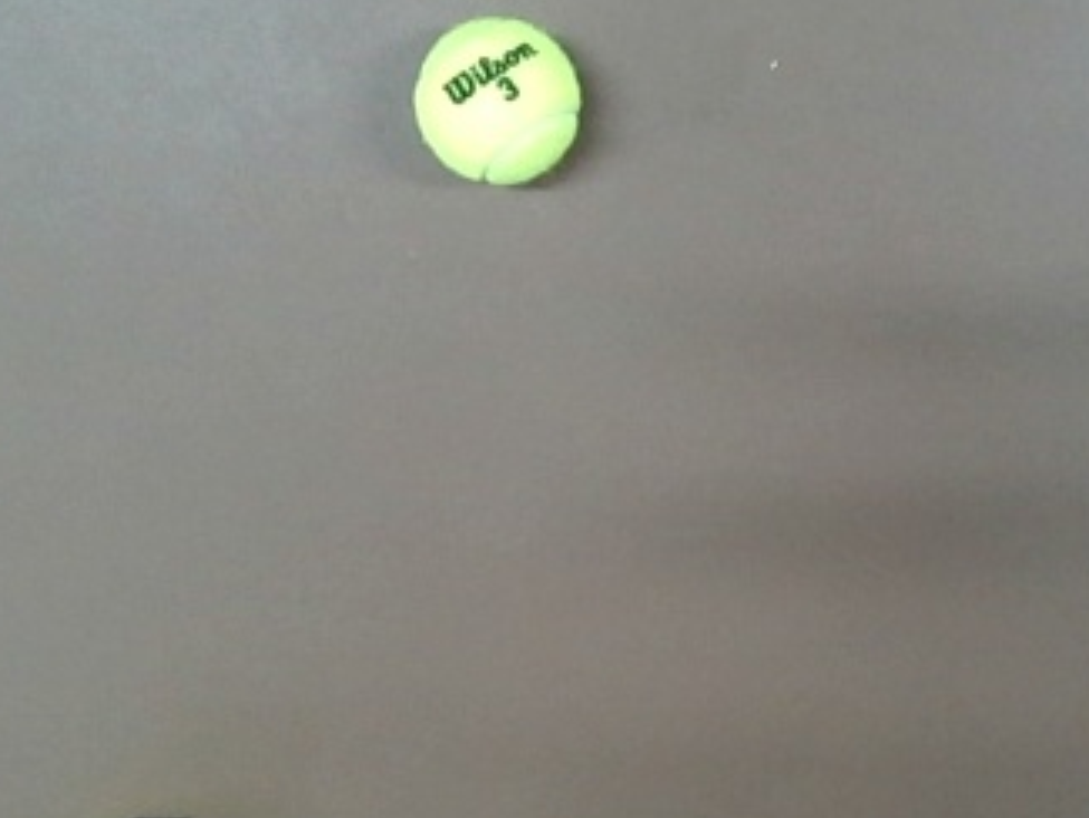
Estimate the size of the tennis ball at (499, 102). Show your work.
True size ≈ 6.6 cm
Edge pixels: (499, 18), (499, 182)
Size in pixels = 182 − 18 = 164 px
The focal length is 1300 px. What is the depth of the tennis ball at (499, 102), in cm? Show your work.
Distance = focal length × true size / size in pixels = 1300 × 6.6 / 164 = 52.3 cm
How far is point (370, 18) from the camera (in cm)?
57.0
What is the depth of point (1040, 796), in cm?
65.9
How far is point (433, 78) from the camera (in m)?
0.526
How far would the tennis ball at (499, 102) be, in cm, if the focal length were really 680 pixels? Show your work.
Distance = focal length × true size / size in pixels = 680 × 6.6 / 164 = 27.4 cm
